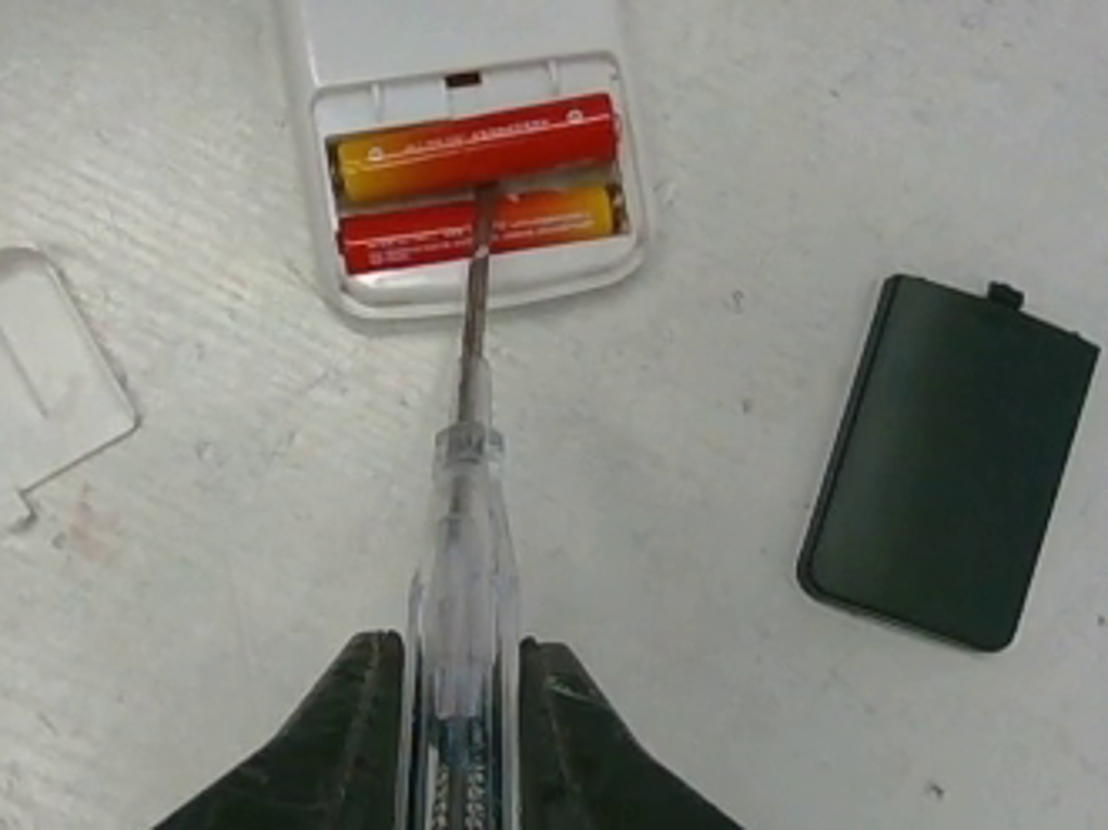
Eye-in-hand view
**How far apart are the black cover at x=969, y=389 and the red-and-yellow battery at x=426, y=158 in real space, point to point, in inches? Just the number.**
3.8

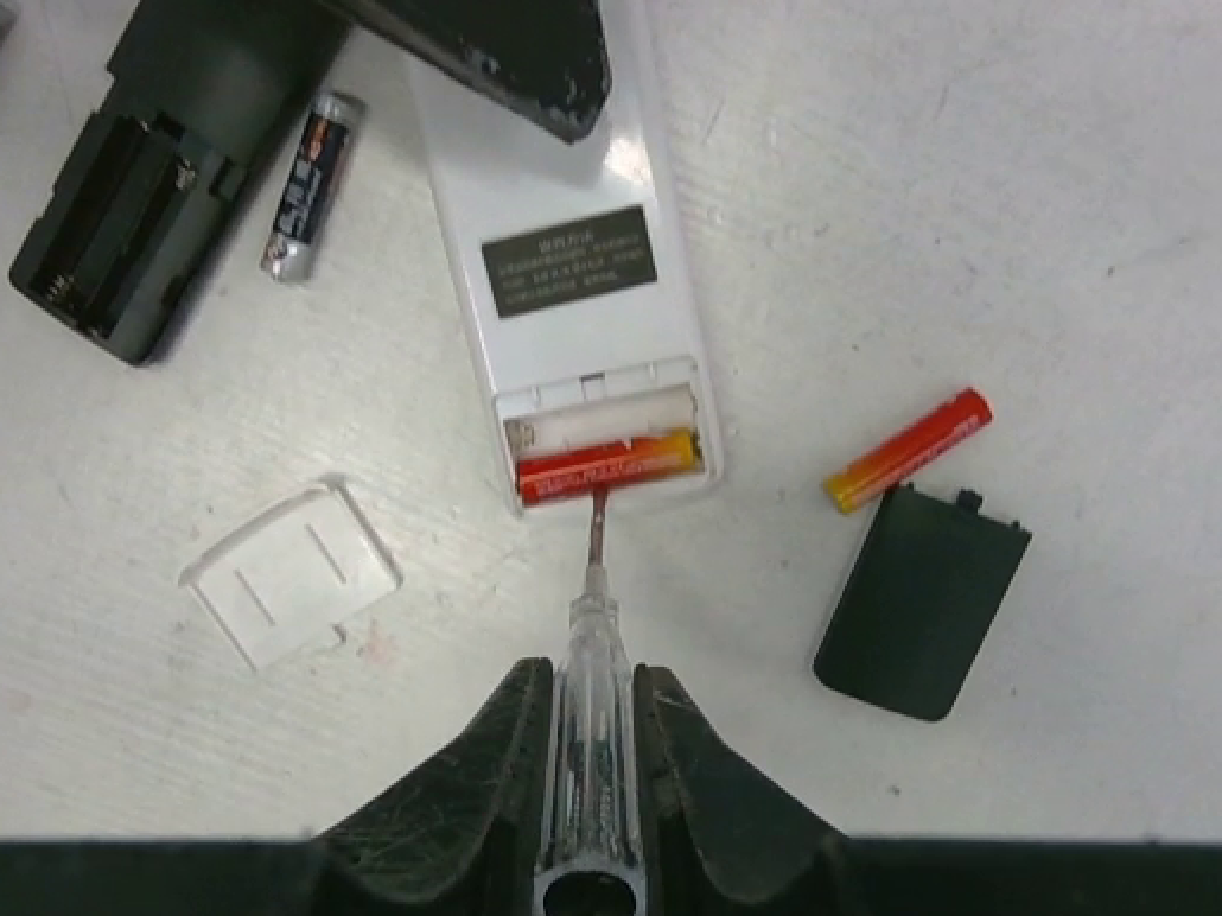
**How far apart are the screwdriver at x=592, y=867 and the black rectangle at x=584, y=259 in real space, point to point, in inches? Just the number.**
5.5

